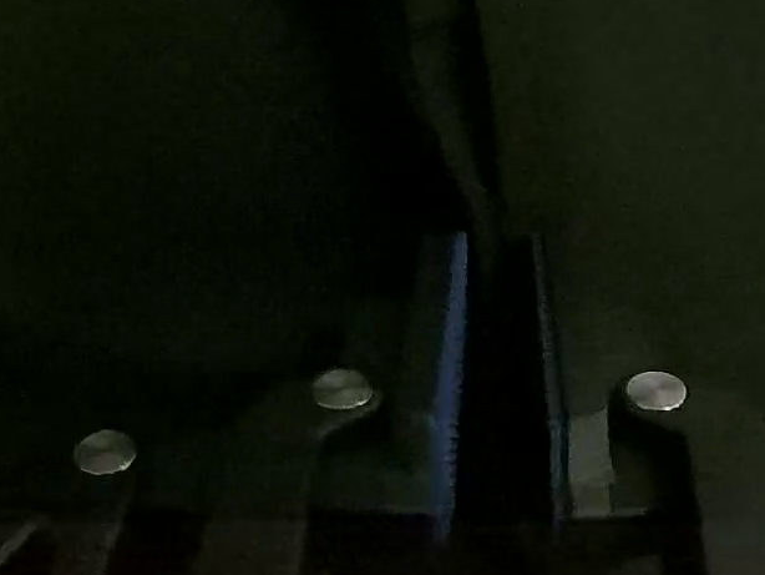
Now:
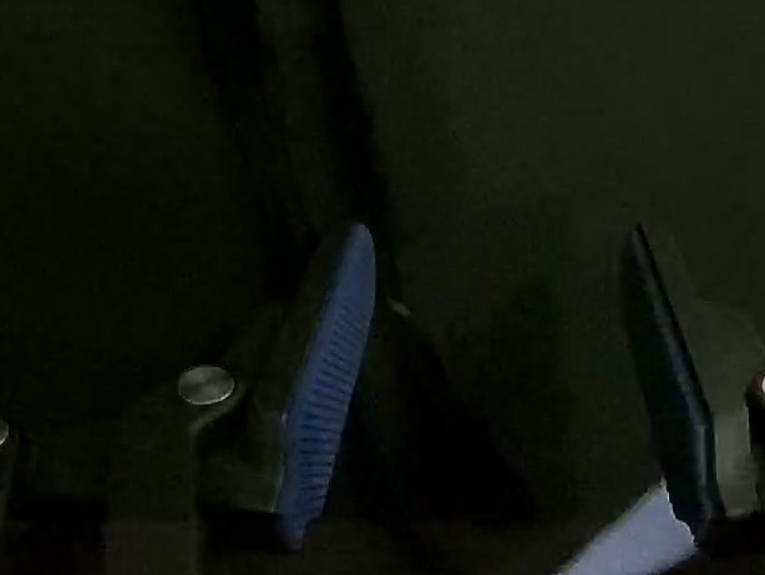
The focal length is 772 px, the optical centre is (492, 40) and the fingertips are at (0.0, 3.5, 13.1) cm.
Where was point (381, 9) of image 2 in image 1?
[516, 8]
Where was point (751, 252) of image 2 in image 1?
out of view
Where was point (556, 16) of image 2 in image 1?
[683, 26]
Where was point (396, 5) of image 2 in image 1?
[531, 5]
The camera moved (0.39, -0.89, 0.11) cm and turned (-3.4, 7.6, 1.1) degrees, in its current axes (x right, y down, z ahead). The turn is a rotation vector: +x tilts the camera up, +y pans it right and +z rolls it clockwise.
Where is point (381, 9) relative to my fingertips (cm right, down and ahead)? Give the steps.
Match in image 1: (516, 8)
Lens distortion: small
Corrected for the turn = (516, 8) rotated by (3.4, -7.6, -1.1) degrees = (412, -38)
Disparity in y = -38 - 9 = -47 px
Pixels from centre = -38 - 40 = -78 px
Depth = (focal length × move down - pixels from centre × move ahead) / disparity = (772 × (-0.89) - (-78) × 0.11) / (-47) = (-687.08 - (-8.58)) / (-47) = -678.5 / (-47) = 14.4 cm
Right of the camera = (x - centre x) × depth / focal length = (381 - 492) × 14.4 / 772 = -2.1 cm
Down from the camera = (y - centre y) × depth / focal length = (9 - 40) × 14.4 / 772 = -0.6 cm
Offset = (right, down, depth) - fingertips = (-2.1, -0.6, 14.4) - (0.0, 3.5, 13.1) = (-2.1, -4.1, 1.3) cm
Between the fingers? no
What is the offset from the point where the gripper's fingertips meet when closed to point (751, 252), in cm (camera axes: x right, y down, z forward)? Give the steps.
Match in image 1: out of view, so can't triangulate
Depth by eye ≈ 18.4 cm
Right of the camera ≈ 6.6 cm
Down from the camera ≈ 5.4 cm
Offset = (right, down, depth) - fingertips = (6.6, 5.4, 18.4) - (0.0, 3.5, 13.1) = (6.6, 1.9, 5.3) cm
Between the fingers? no
